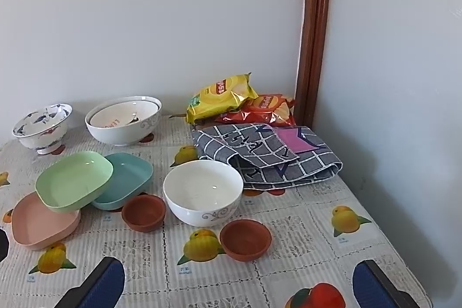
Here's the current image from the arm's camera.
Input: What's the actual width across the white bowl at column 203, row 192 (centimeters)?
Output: Around 12.1 centimeters across.
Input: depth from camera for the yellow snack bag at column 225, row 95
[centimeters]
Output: 62.6 centimeters.
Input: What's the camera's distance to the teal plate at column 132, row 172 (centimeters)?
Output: Somewhere near 51.3 centimeters.
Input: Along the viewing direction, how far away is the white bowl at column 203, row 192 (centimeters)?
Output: 45.1 centimeters, roughly.
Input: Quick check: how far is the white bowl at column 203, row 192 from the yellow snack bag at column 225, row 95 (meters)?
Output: 0.288 meters or so.
